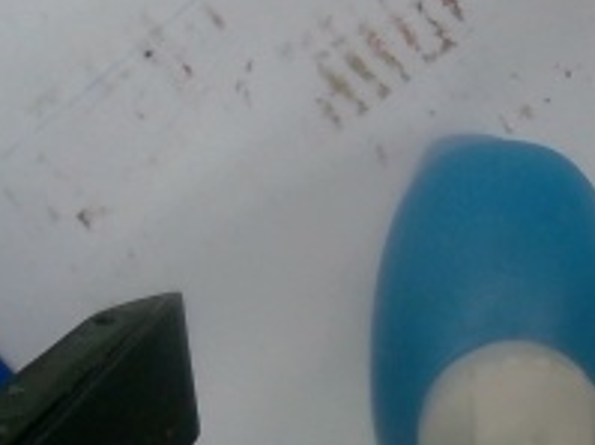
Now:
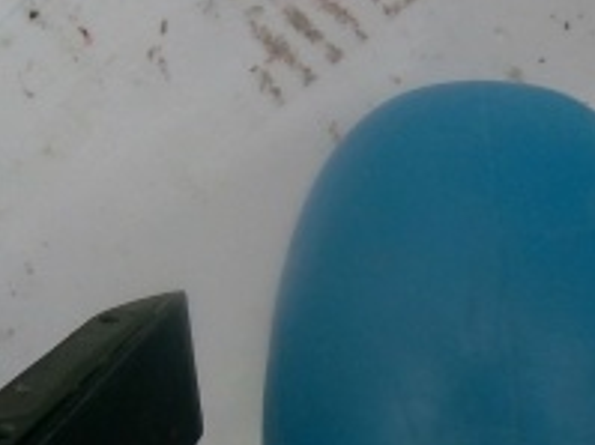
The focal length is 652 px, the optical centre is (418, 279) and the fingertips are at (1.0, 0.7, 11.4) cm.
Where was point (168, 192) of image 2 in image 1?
[246, 197]
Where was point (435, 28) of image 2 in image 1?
[463, 73]
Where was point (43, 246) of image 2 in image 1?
[143, 236]
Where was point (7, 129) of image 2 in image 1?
[121, 143]
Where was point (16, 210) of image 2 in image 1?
[124, 207]
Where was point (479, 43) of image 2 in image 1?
[498, 85]
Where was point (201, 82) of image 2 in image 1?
[277, 110]
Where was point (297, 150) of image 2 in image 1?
[350, 166]
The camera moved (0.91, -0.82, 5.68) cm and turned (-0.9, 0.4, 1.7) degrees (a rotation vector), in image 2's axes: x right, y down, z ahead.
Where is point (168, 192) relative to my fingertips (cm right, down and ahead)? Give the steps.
Same point in image 1: (246, 197)
Lens distortion: small
Without the rotation = (246, 197) rotated by (0.9, -0.4, -1.7) degrees = (238, 192)
Shift in x = 238 − 168 = 70 px
Pixels from centre = 238 − 418 = -180 px
Depth = (focal length × move right − pixels from centre × move ahead) ÷ shift = (652 × 0.91 − (-180) × 5.68) ÷ 70 = (593.32 − (-1022.4)) ÷ 70 = 1615.72 ÷ 70 = 23.1 cm
Right of the camera = (x − centre x) × depth ÷ focal length = (168 − 418) × 23.1 ÷ 652 = -8.9 cm
Down from the camera = (y − centre y) × depth ÷ focal length = (192 − 279) × 23.1 ÷ 652 = -3.1 cm
From the fingertips = (right, down, depth) − fingertips = (-8.9, -3.1, 23.1) − (1.0, 0.7, 11.4) = (-9.9, -3.8, 11.7) cm
Between the fingers? no
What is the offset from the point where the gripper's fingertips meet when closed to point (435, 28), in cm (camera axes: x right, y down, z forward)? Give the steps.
Same point in image 1: (463, 73)
Lens distortion: small
Without the rotation = (463, 73) rotated by (0.9, -0.4, -1.7) degrees = (452, 61)
Shift in y = 61 − 28 = 33 px
Pixels from centre = 61 − 279 = -218 px
Depth = (focal length × move down − pixels from centre × move ahead) ÷ shift = (652 × (-0.82) − (-218) × 5.68) ÷ 33 = (-534.64 − (-1238.24)) ÷ 33 = 703.6 ÷ 33 = 21.3 cm
Right of the camera = (x − centre x) × depth ÷ focal length = (435 − 418) × 21.3 ÷ 652 = 0.6 cm
Down from the camera = (y − centre y) × depth ÷ focal length = (28 − 279) × 21.3 ÷ 652 = -8.2 cm
From the fingertips = (right, down, depth) − fingertips = (0.6, -8.2, 21.3) − (1.0, 0.7, 11.4) = (-0.4, -8.9, 9.9) cm
Between the fingers? no
